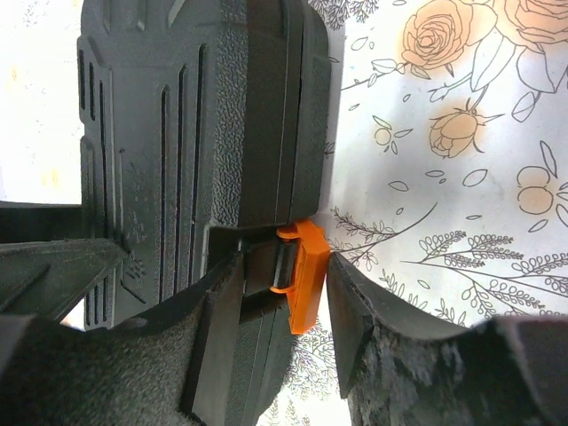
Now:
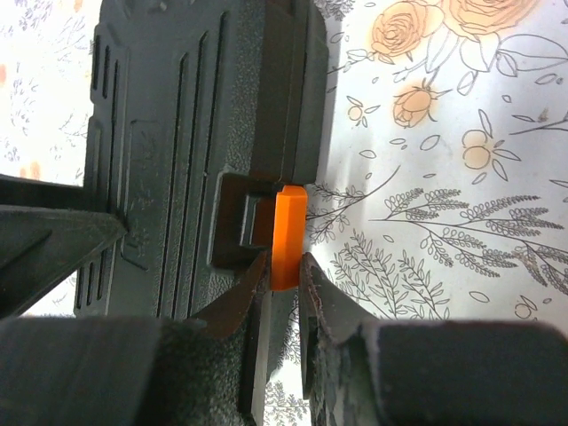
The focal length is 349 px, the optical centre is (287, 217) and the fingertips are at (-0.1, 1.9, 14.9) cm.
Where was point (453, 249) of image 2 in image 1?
[502, 305]
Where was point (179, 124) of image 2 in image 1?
[165, 163]
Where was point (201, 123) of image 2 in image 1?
[186, 168]
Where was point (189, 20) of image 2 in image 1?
[168, 48]
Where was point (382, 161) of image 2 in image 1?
[415, 196]
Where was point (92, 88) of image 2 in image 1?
[81, 106]
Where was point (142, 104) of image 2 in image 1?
[128, 134]
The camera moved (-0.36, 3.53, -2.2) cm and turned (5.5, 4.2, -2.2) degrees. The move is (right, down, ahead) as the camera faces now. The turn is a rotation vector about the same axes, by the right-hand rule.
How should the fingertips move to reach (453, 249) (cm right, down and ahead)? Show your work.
Match in image 1: (502, 305)
Lens distortion: small
Without the rotation = (502, 305) rotated by (-5.5, -4.2, 2.2) degrees = (470, 345)
Disparity in y = 345 - 249 = 96 px
Pixels from centre = 345 - 217 = 128 px
Depth = (focal length * move down - pixels from centre * move ahead) / disparity = (349 * 3.53 - 128 * (-2.2)) / 96 = (1231.97 - (-281.6)) / 96 = 1513.57 / 96 = 15.8 cm
Right of the camera = (x - centre x) * depth / focal length = (453 - 287) * 15.8 / 349 = 7.5 cm
Down from the camera = (y - centre y) * depth / focal length = (249 - 217) * 15.8 / 349 = 1.4 cm
Offset = (right, down, depth) - fingertips = (7.5, 1.4, 15.8) - (-0.1, 1.9, 14.9) = (7.6, -0.5, 0.9) cm
Between the fingers? no
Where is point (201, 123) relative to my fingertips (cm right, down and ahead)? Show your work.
Match in image 1: (186, 168)
Lens distortion: small
Without the rotation = (186, 168) rotated by (-5.5, -4.2, 2.2) degrees = (160, 197)
Disparity in y = 197 - 123 = 74 px
Pixels from centre = 197 - 217 = -20 px
Depth = (focal length * move down - pixels from centre * move ahead) / disparity = (349 * 3.53 - (-20) * (-2.2)) / 74 = (1231.97 - 44) / 74 = 1187.97 / 74 = 16.1 cm
Right of the camera = (x - centre x) * depth / focal length = (201 - 287) * 16.1 / 349 = -4.0 cm
Down from the camera = (y - centre y) * depth / focal length = (123 - 217) * 16.1 / 349 = -4.3 cm
Offset = (right, down, depth) - fingertips = (-4.0, -4.3, 16.1) - (-0.1, 1.9, 14.9) = (-3.9, -6.2, 1.2) cm
Between the fingers? no
